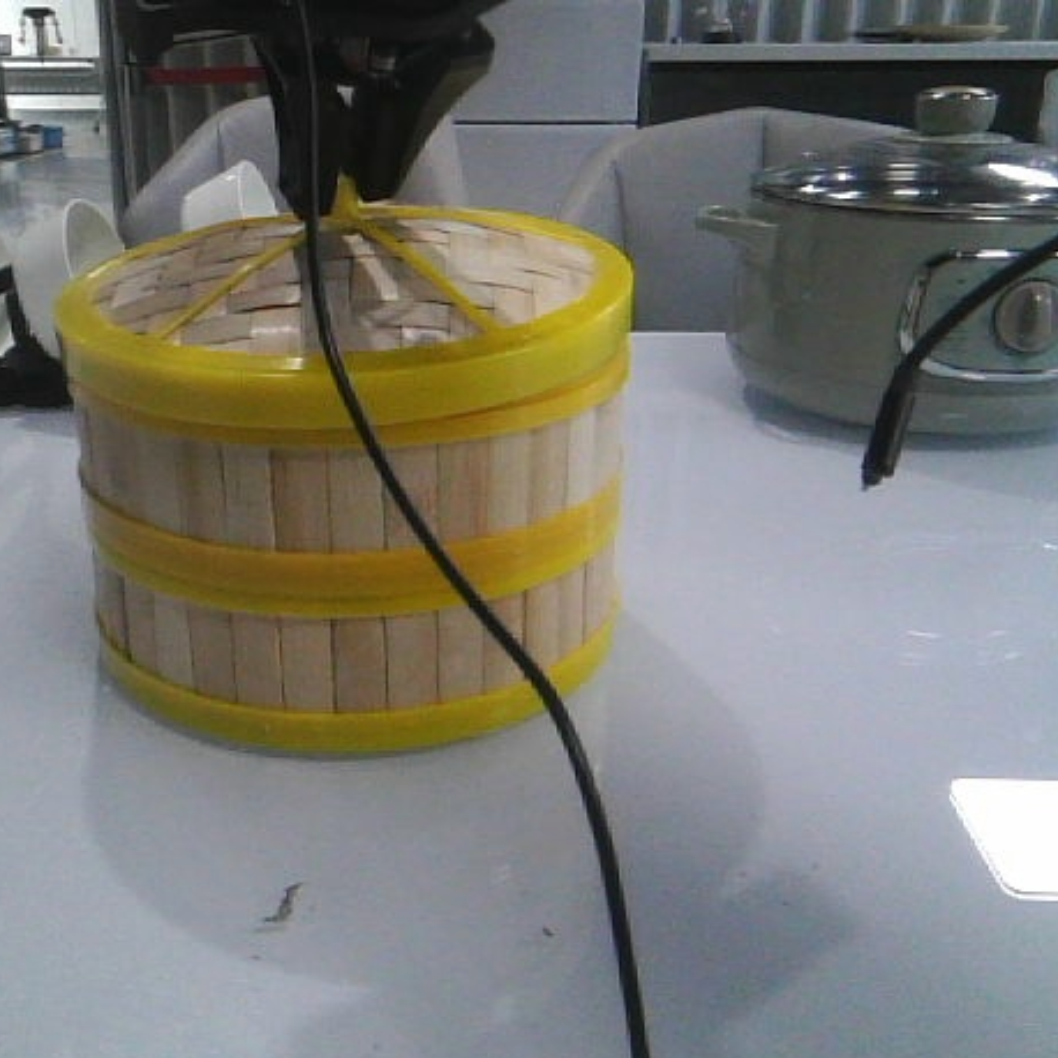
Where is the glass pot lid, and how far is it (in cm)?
(957, 158), 69.8 cm
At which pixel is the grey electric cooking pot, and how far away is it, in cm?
(848, 255), 65.9 cm
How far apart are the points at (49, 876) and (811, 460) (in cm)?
50.4
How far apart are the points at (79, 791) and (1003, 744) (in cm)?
32.8
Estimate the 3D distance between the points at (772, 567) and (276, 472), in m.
0.284
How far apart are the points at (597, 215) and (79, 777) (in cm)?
83.0
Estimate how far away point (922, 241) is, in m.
0.634
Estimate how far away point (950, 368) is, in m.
0.641
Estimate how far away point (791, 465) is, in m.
0.685
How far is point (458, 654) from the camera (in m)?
0.394
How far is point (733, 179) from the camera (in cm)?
110.2
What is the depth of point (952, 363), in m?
0.639
